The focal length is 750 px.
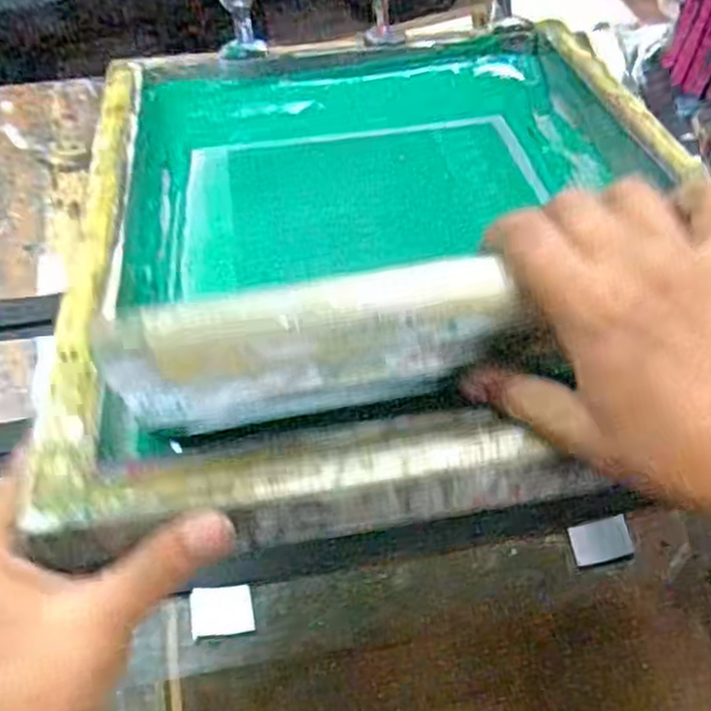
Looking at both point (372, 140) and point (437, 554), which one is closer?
point (437, 554)

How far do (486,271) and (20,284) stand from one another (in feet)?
1.513

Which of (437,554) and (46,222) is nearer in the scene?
(437,554)

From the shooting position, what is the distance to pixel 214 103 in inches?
26.03

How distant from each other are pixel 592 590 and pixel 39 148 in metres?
0.592

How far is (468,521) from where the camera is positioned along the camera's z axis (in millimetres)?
495

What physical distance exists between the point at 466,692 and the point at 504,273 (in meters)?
0.295

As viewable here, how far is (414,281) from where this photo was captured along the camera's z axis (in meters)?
0.298

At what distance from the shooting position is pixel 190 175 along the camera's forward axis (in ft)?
1.960

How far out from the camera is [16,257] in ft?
2.098

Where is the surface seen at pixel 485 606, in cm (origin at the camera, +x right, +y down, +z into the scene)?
(8.7, 16.7, 47.9)

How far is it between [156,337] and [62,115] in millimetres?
519

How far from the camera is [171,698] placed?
1.467 ft

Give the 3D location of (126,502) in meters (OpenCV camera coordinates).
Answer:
(-0.093, 0.060, 0.307)

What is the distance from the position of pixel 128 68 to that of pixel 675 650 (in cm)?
61.6

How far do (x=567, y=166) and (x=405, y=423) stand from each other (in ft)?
1.076

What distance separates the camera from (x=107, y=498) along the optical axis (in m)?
0.308

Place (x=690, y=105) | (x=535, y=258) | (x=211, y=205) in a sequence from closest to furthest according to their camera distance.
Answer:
(x=535, y=258)
(x=211, y=205)
(x=690, y=105)

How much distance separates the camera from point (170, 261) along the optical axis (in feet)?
1.682

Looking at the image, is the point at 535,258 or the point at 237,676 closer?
the point at 535,258

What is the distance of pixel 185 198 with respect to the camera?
574mm

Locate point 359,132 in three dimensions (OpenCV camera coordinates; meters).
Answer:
(0.005, -0.183, 0.640)

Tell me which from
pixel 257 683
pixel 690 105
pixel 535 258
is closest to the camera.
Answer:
pixel 535 258
